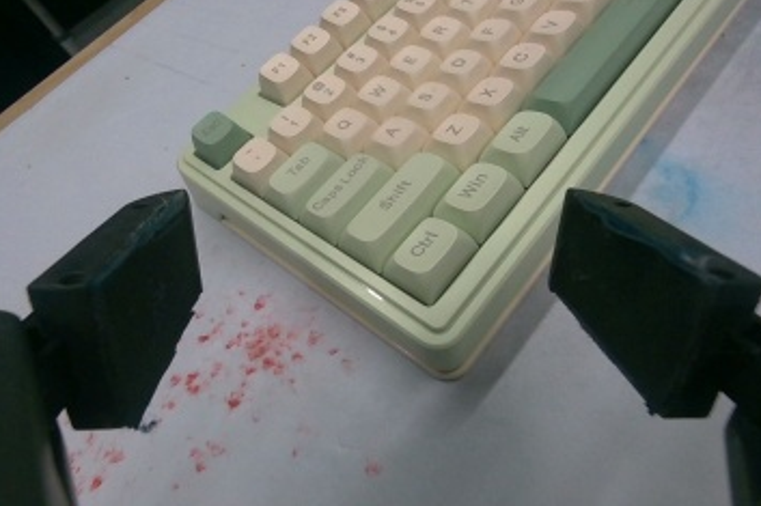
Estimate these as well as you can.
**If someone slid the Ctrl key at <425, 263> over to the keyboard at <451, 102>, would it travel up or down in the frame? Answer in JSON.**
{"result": "up"}

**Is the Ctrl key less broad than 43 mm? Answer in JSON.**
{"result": true}

